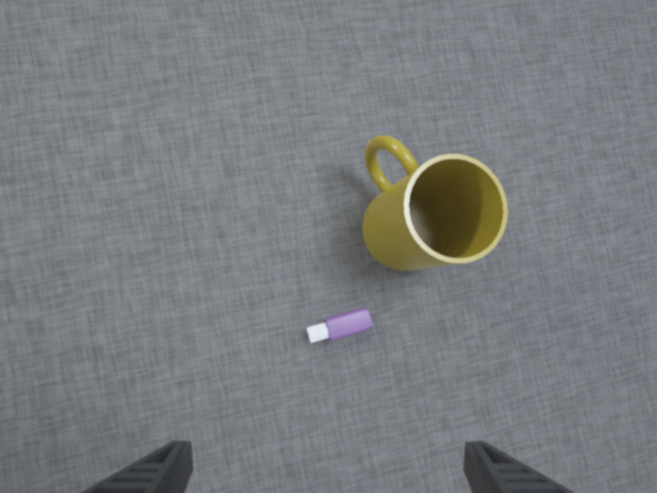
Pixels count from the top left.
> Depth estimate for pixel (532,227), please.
Depth: 45.7 centimetres.
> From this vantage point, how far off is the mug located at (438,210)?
It's roughly 43.2 centimetres from the lens.
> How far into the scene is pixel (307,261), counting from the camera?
Roughly 41.6 centimetres.
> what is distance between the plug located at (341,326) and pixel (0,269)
I'd say 25.8 centimetres.
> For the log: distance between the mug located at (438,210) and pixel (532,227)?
About 9.4 centimetres apart.
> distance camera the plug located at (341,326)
Somewhere near 40.3 centimetres.
